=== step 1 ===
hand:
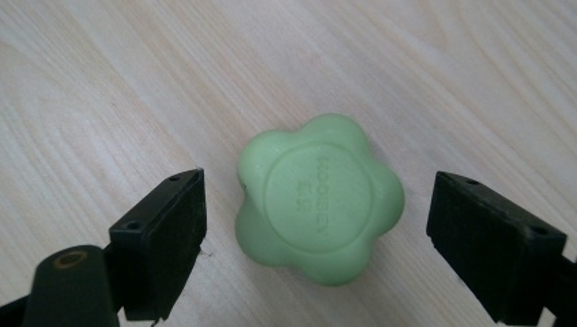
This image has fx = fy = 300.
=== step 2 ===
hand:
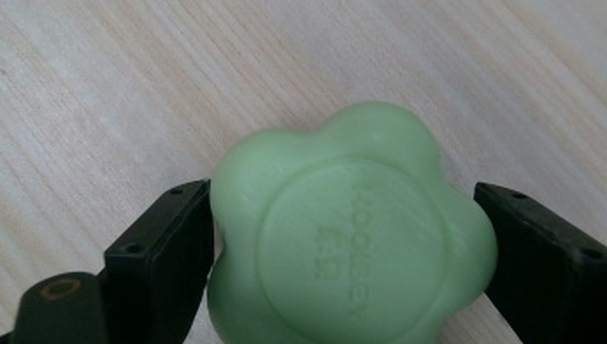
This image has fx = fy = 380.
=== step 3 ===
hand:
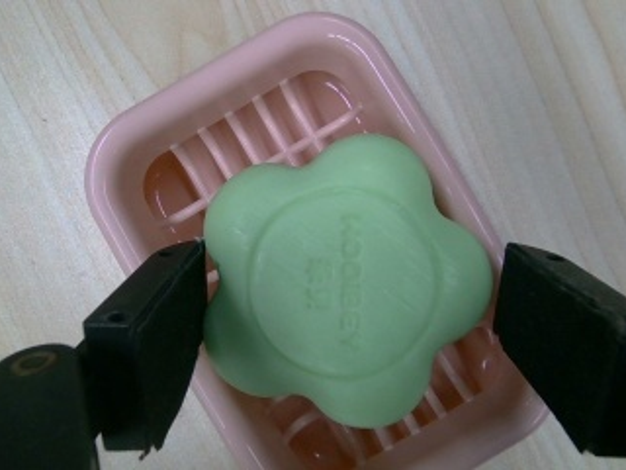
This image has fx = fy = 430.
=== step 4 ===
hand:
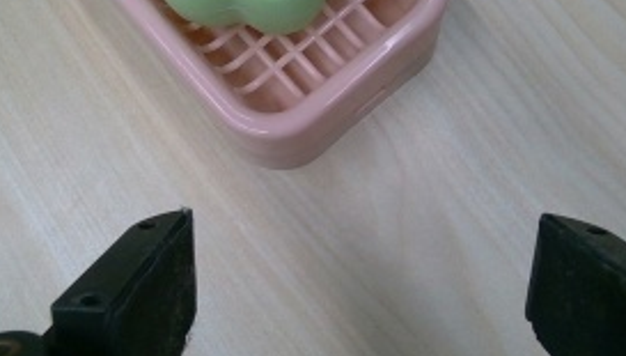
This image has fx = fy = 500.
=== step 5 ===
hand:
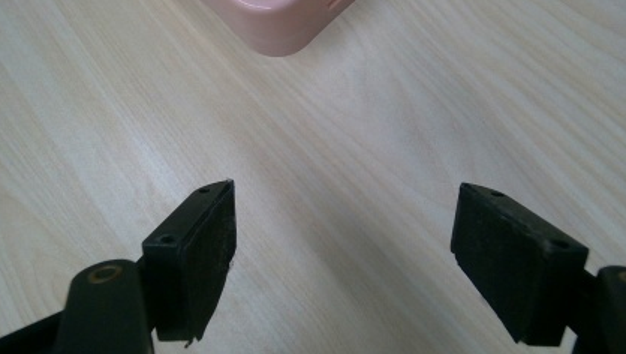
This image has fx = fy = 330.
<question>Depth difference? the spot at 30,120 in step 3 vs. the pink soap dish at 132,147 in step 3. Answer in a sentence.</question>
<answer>With the pink soap dish at 132,147 in step 3 set to zero depth, the spot at 30,120 in step 3 sits at 3.3 centimeters.</answer>
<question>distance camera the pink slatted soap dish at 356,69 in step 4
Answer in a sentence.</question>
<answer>The z-distance from the camera to the pink slatted soap dish at 356,69 in step 4 is 14.8 centimeters.</answer>
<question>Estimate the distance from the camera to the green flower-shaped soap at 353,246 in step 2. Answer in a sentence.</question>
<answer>The distance between the lens and the green flower-shaped soap at 353,246 in step 2 is 6.4 centimeters.</answer>
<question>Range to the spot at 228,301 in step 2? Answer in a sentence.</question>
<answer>The z-distance from the camera to the spot at 228,301 in step 2 is 6.9 centimeters.</answer>
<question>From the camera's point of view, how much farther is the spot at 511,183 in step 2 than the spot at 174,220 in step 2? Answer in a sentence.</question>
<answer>Depth-wise, the spot at 511,183 in step 2 exceeds the spot at 174,220 in step 2 by 4.4 centimeters.</answer>
